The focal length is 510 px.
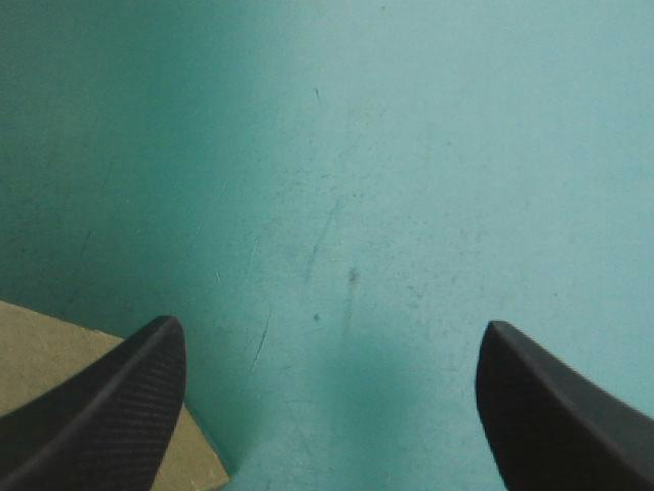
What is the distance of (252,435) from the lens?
335mm

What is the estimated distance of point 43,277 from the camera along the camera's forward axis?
1.208 feet

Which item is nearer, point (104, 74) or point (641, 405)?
point (641, 405)

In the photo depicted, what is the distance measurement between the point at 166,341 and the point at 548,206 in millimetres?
314

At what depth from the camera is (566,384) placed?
0.091m

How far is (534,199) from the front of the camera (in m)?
0.357

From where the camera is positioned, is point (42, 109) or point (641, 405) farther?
point (42, 109)

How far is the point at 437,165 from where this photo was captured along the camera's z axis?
368mm

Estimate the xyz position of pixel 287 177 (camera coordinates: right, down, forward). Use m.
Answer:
(-0.029, -0.050, 0.373)

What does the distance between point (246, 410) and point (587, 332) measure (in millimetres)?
227

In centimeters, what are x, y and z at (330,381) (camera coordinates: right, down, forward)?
(0.2, 8.9, 33.8)

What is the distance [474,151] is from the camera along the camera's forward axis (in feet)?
1.210

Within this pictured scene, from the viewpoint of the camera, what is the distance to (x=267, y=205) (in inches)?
14.52

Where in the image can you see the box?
[60, 359]

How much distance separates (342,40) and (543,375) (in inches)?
14.10

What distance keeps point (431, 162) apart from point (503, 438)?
11.10 inches

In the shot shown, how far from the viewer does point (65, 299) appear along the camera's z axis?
1.192 ft
